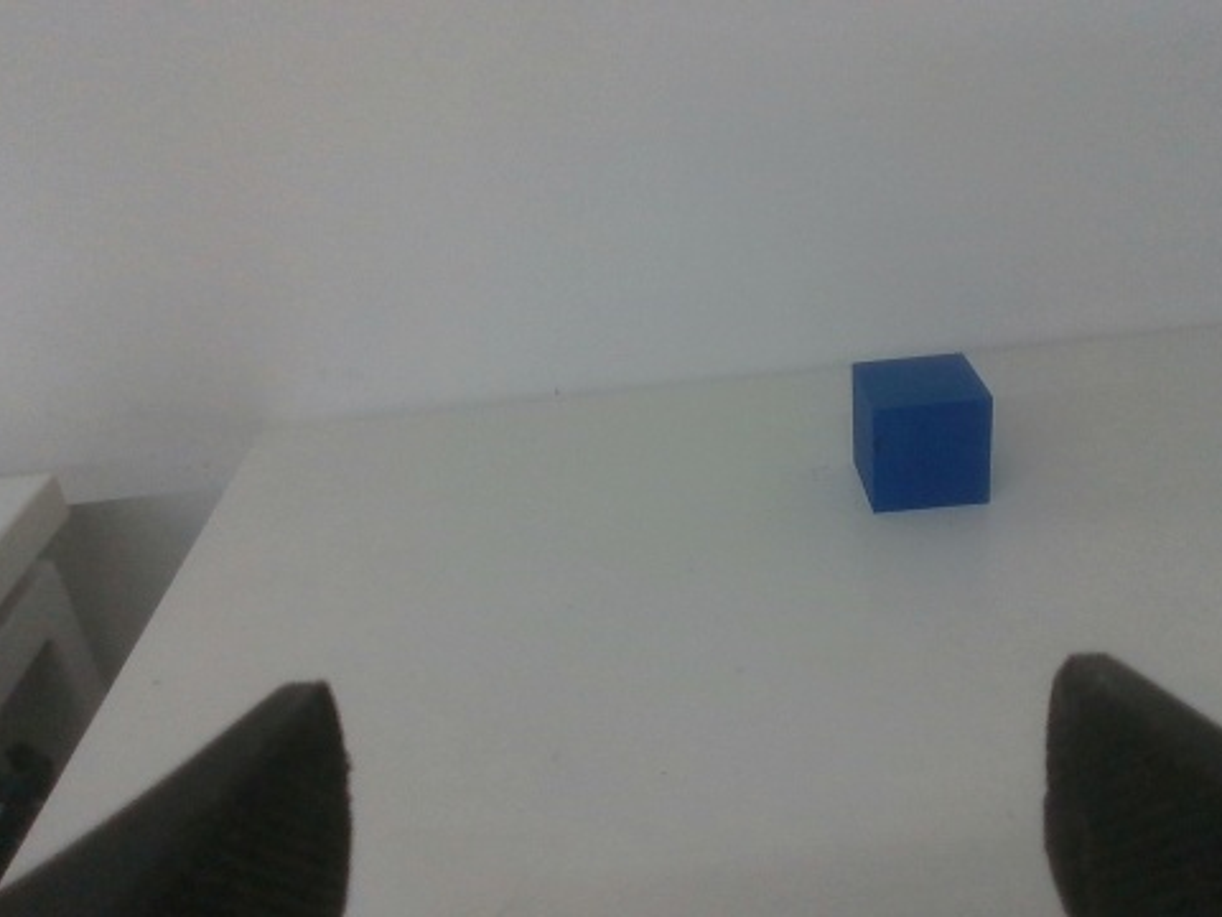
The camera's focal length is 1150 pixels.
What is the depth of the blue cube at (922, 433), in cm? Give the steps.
Actual size ≈ 6.7 cm
Edge pixels: (916, 357), (929, 504)
Size in the image = √((929 - 916)² + (504 - 357)²) = 148 px
Depth = focal length × actual size / size in the image = 1150 × 6.7 / 148 = 52.1 cm
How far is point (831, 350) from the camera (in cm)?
63.8
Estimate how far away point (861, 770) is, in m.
0.36
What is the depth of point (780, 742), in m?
0.37
